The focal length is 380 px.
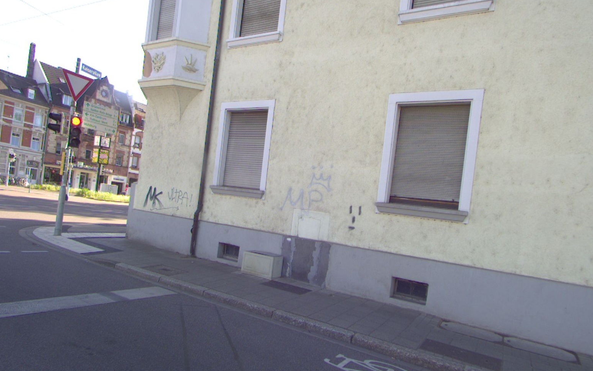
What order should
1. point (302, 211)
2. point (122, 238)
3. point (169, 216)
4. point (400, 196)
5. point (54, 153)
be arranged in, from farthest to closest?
point (54, 153) → point (122, 238) → point (169, 216) → point (302, 211) → point (400, 196)

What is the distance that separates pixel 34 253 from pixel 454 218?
8.08m

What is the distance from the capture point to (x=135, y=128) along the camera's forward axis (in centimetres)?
6676

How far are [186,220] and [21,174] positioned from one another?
55341mm

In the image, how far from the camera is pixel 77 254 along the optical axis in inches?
315

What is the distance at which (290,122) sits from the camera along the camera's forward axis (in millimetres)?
7985

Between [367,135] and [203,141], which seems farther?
[203,141]

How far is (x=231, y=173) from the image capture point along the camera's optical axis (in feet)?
29.0

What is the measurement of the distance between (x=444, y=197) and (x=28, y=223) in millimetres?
12486

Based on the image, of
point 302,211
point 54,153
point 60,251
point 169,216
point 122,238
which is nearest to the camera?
point 302,211

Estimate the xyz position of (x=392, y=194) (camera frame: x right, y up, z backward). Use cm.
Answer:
(175, -16, -693)

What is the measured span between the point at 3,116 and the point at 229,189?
5620cm

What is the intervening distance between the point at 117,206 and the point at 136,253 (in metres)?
21.6

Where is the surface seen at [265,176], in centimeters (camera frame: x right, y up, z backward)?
(-67, 19, -816)

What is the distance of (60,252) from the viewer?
806cm

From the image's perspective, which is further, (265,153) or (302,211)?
(265,153)

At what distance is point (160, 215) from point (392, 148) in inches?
239

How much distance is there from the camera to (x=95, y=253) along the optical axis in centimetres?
828

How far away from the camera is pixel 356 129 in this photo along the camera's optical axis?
23.7 ft

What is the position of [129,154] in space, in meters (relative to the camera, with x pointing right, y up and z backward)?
(-29.36, 5.15, -66.03)

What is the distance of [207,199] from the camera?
8.96 m

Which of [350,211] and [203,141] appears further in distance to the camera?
[203,141]

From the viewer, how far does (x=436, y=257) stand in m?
6.27
